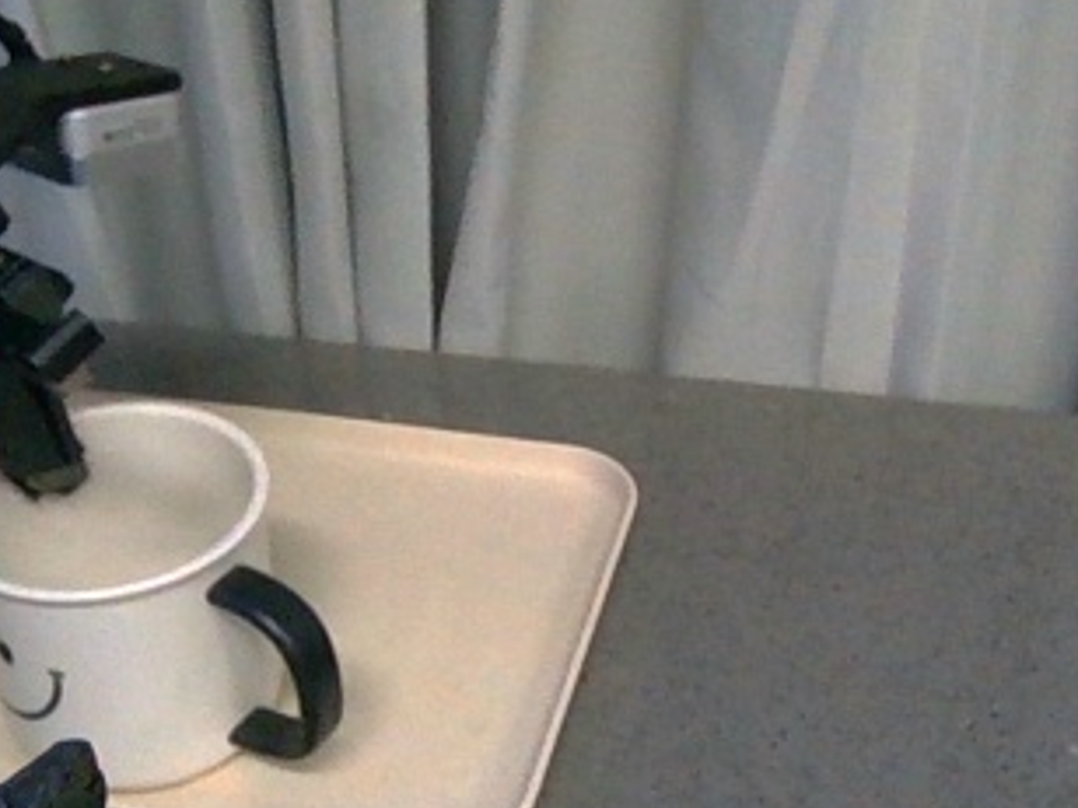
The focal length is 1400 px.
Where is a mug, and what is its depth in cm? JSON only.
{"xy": [134, 627], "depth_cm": 38.4}
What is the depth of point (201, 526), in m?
0.451
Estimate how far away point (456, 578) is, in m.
0.525
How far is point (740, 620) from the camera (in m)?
0.499
